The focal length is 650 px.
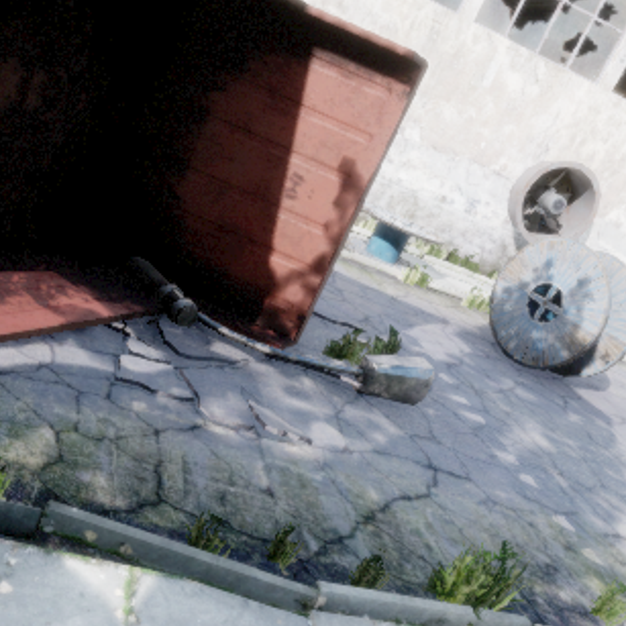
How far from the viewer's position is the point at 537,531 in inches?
224

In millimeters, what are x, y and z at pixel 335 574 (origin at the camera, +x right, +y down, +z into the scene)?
(119, 1565, 3999)

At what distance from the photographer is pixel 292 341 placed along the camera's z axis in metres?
6.87

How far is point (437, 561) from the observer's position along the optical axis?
15.1ft

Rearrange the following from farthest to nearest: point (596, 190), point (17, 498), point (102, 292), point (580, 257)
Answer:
point (596, 190), point (580, 257), point (102, 292), point (17, 498)

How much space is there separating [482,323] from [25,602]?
1060cm

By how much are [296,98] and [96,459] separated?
12.7 ft

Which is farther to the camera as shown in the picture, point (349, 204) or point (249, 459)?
point (349, 204)

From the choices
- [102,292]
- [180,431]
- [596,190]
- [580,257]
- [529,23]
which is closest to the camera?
[180,431]

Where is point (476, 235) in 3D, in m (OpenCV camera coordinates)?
(4.17, -2.03, 17.32)

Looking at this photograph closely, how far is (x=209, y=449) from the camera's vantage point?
4.58 metres

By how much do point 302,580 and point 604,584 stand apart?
2866 mm

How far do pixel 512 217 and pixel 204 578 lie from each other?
15.3 metres

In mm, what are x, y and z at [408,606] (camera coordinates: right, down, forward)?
(528, 1665, 3824)

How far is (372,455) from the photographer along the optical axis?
18.4ft

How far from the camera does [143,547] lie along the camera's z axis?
10.9 ft

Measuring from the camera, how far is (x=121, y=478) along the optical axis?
3883 mm

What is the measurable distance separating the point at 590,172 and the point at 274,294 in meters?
12.6

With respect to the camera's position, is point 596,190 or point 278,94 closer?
point 278,94

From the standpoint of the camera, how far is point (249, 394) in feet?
18.5

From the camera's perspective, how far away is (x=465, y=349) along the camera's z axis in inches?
400

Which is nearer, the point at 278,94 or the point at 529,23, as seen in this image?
the point at 278,94

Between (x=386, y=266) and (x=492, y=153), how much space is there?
18.4ft
